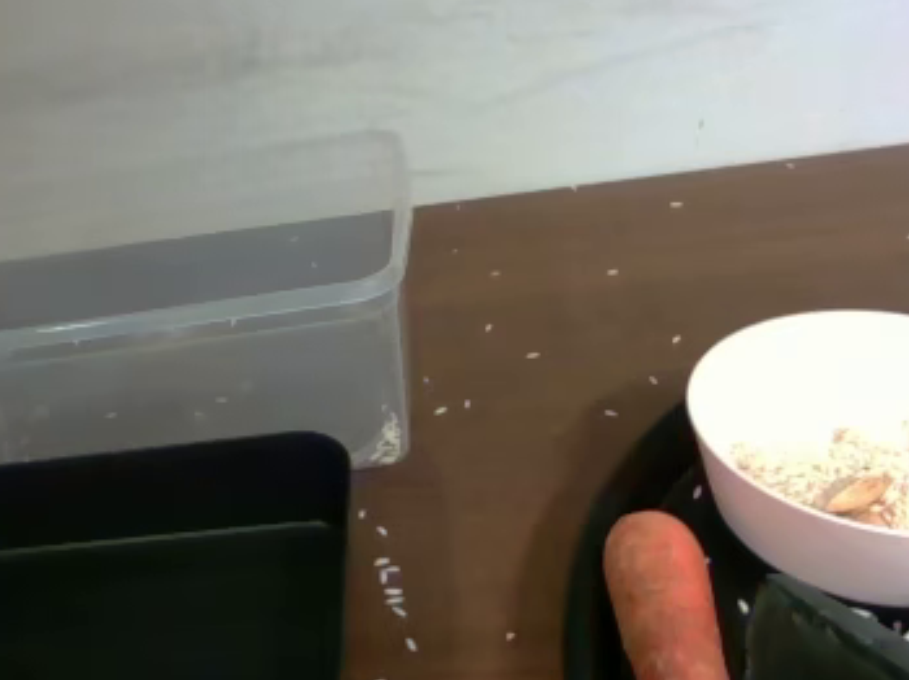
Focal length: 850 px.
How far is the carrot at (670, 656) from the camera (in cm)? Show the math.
True size ≈ 2.5 cm
Opposite edges: (633, 664), (720, 647)
Size in pixels = √((720 - 633)² + (664 - 647)²) = 89 px
Distance = focal length · true size / size in pixels = 850 · 2.5 / 89 = 23.9 cm
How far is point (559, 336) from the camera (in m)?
0.436
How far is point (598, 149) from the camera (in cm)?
59.3
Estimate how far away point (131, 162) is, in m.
0.633
